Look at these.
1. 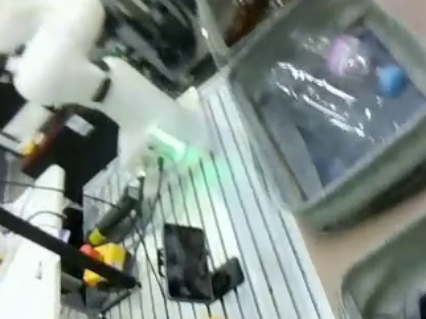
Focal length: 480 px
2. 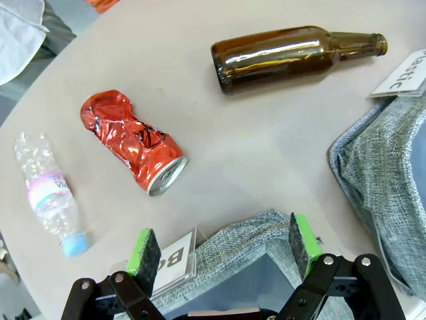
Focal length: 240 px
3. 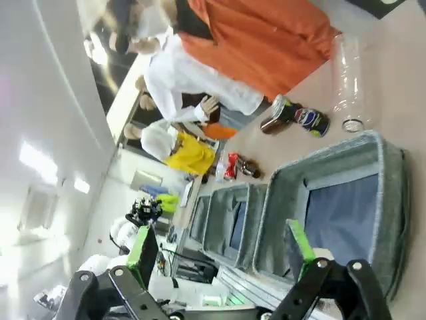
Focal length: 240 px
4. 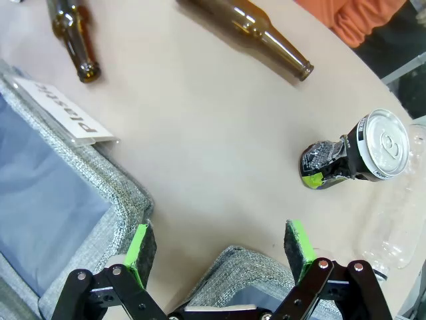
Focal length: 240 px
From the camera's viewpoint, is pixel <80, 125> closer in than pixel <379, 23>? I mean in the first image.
No.
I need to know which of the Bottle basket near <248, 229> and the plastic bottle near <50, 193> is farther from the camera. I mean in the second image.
The plastic bottle.
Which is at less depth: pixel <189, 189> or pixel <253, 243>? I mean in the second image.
Pixel <253, 243>.
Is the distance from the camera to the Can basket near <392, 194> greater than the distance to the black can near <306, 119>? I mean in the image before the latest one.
No.
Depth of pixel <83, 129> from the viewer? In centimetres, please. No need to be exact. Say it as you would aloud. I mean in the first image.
Two hundred twenty-seven centimetres.
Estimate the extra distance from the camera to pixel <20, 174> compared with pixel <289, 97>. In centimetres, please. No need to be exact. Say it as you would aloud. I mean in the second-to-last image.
One hundred forty-two centimetres.
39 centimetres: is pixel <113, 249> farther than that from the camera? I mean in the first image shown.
Yes.
